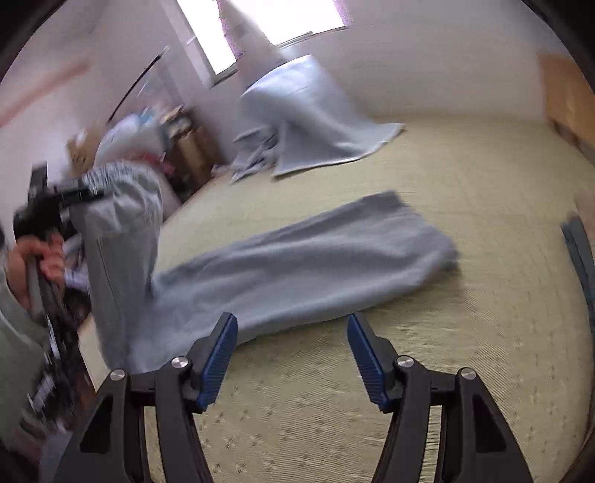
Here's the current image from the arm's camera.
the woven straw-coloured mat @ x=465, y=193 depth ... 399 millimeters
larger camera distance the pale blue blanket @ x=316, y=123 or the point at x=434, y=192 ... the pale blue blanket @ x=316, y=123
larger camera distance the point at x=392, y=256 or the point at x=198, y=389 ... the point at x=392, y=256
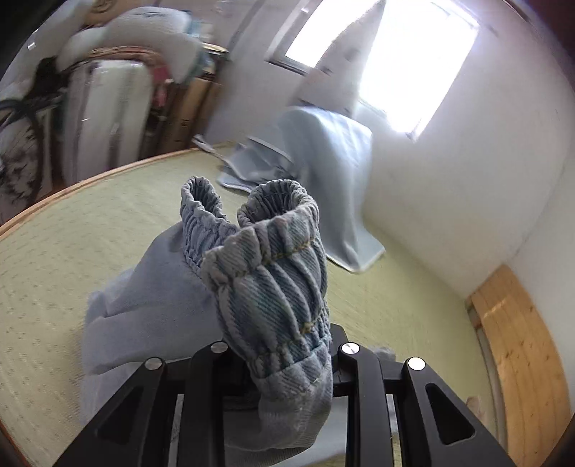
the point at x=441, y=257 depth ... 1211 millimeters
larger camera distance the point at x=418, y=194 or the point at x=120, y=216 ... the point at x=418, y=194
